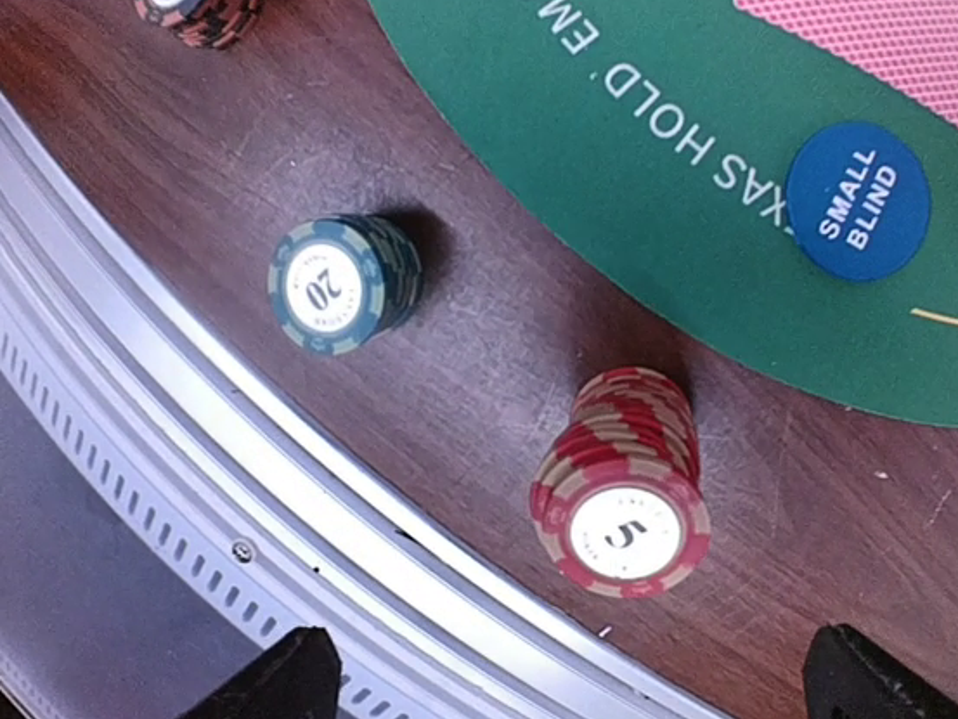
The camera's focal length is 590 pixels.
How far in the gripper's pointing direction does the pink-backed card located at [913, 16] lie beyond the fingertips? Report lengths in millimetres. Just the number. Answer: 113
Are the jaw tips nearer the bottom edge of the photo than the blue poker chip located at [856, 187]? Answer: yes
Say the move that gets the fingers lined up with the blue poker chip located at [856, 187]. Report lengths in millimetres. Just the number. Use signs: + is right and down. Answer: (+87, -71)
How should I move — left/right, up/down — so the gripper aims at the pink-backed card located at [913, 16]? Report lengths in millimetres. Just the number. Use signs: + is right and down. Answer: (+111, -130)
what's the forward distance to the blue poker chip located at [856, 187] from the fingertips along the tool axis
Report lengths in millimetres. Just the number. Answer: 103
